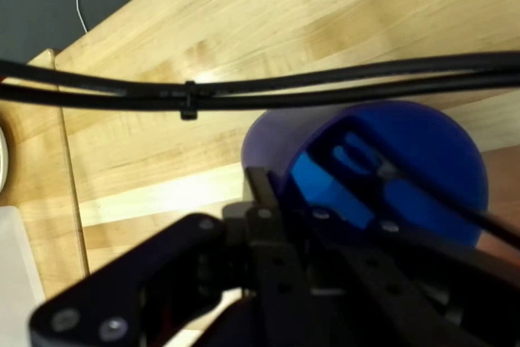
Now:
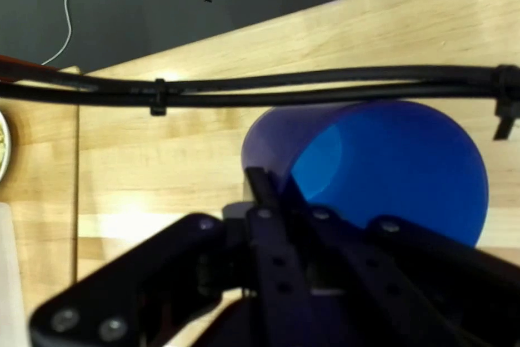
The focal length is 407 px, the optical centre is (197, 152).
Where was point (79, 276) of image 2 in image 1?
[90, 269]
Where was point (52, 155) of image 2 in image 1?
[44, 148]
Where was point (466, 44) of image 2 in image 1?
out of view
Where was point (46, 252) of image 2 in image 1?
[58, 249]
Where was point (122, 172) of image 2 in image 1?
[109, 148]
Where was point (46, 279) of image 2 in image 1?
[63, 278]
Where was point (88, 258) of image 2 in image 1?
[95, 248]
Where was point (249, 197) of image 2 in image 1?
on the gripper
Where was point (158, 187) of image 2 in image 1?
[146, 157]
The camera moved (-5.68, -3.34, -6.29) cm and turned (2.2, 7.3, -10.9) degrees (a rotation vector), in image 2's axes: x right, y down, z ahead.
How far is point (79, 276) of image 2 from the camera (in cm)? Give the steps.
In image 1: (90, 269)
Lens distortion: small
With the camera's turn undone = (90, 269) rotated by (-2.2, -7.3, 10.9) degrees = (8, 263)
Disparity in x = 8 - 79 = -71 px
Pixels from centre = 8 - 197 = -189 px
Depth = (focal length * move right - pixels from centre * move ahead) / disparity = (407 * (-5.68) - (-189) * (-6.29)) / (-71) = (-2311.76 - 1188.81) / (-71) = -3500.57 / (-71) = 49.3 cm
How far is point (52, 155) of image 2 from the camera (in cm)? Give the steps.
In image 1: (44, 148)
Lens distortion: small
With the camera's turn undone = (44, 148) rotated by (-2.2, -7.3, 10.9) degrees = (-16, 128)
Disparity in x = -16 - 52 = -68 px
Pixels from centre = -16 - 197 = -213 px
Depth = (focal length * move right - pixels from centre * move ahead) / disparity = (407 * (-5.68) - (-213) * (-6.29)) / (-68) = (-2311.76 - 1339.77) / (-68) = -3651.53 / (-68) = 53.7 cm
